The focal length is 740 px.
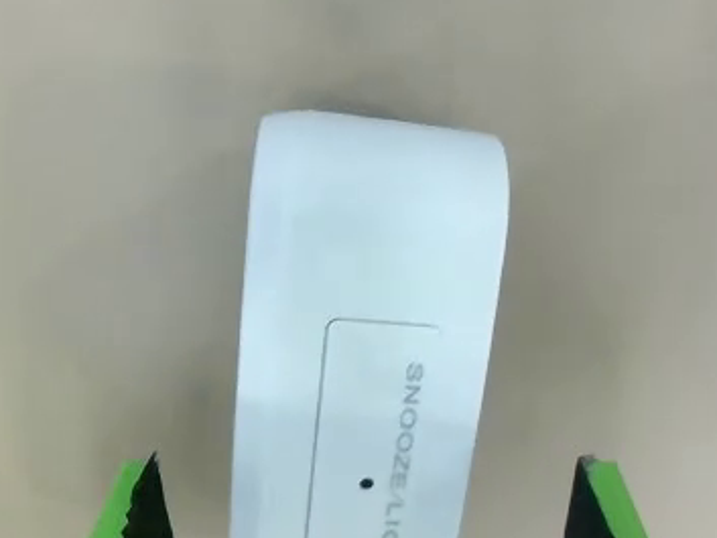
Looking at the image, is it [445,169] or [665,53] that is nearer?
[445,169]

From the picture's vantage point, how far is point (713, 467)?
0.217 metres

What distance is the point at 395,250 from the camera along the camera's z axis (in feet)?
0.426

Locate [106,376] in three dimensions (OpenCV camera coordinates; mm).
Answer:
(-74, 32, 209)

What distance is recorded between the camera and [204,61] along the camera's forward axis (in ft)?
0.625

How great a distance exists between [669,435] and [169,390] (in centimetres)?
15.4

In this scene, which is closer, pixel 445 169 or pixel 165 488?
pixel 445 169

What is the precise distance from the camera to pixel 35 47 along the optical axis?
0.620 ft

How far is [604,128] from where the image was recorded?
0.640 ft

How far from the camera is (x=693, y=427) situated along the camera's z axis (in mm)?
213

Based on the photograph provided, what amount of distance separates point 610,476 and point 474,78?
0.368ft

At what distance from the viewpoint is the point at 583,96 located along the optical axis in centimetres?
19.3

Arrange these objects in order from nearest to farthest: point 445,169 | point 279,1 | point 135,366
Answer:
point 445,169 → point 279,1 → point 135,366

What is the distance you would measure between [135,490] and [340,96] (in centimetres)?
11.5

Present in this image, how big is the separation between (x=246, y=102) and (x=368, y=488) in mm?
108

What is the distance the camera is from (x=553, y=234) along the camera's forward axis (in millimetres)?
201

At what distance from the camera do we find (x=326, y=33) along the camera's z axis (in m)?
0.190

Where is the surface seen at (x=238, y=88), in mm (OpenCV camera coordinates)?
(-32, -49, 192)

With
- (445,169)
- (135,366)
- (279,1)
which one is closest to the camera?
(445,169)

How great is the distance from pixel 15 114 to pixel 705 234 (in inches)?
8.02

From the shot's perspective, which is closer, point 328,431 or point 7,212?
point 328,431

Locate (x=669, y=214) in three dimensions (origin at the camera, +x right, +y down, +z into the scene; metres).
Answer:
(0.090, -0.016, 0.200)

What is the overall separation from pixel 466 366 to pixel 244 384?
1.61 inches
